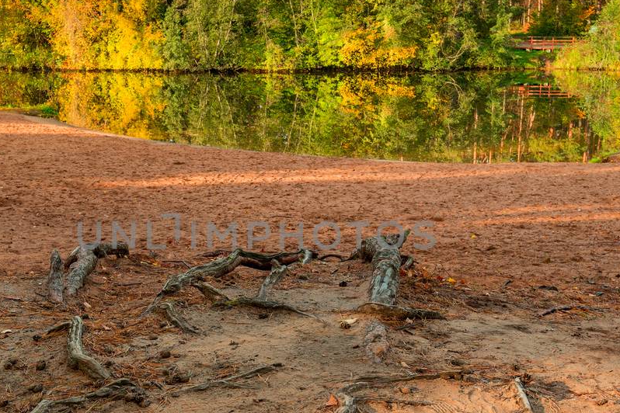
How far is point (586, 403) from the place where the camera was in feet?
10.1

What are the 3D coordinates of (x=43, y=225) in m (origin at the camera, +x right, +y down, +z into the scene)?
(-3.20, 0.23, 8.14)

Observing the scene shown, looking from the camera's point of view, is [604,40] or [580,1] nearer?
[604,40]

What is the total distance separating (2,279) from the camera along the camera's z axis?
17.0 ft

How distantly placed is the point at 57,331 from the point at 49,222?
4.92 metres

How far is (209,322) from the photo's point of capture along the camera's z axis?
416 cm

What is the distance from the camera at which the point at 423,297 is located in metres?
5.05

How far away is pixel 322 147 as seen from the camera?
63.1ft

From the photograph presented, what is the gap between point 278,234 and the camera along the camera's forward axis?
800 centimetres

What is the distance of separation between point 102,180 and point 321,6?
39.0 m

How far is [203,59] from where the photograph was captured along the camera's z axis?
4907 centimetres

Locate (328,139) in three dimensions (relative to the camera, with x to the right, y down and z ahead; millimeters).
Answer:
(503, -1968, 20774)

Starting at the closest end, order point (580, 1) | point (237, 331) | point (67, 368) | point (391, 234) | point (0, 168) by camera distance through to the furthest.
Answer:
point (67, 368) < point (237, 331) < point (391, 234) < point (0, 168) < point (580, 1)

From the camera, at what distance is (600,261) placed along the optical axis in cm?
703

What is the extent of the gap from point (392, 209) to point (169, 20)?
43111 mm

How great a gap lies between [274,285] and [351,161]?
10.1 metres

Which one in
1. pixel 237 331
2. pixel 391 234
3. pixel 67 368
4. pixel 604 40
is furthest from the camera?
pixel 604 40

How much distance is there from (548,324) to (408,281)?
1.13 metres

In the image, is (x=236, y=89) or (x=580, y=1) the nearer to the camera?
(x=236, y=89)

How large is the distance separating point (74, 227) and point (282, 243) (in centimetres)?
260

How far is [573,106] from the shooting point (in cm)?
2920

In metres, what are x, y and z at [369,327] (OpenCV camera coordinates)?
(0.33, 0.69, 3.99)

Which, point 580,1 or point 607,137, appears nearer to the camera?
point 607,137
